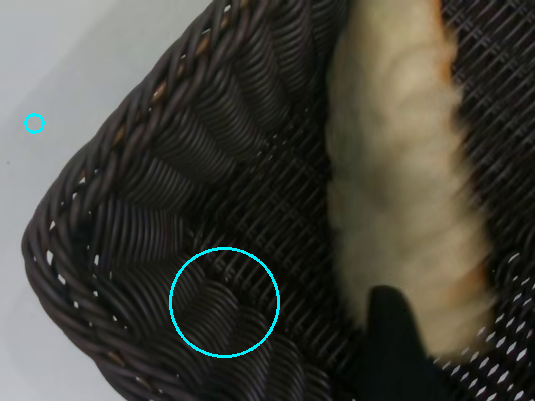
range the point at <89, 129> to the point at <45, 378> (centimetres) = 12.9
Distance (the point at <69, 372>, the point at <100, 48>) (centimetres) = 16.7
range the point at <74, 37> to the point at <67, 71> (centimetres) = 1.8
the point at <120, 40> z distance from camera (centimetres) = 27.0
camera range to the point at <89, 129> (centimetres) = 26.6
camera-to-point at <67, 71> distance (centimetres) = 26.7
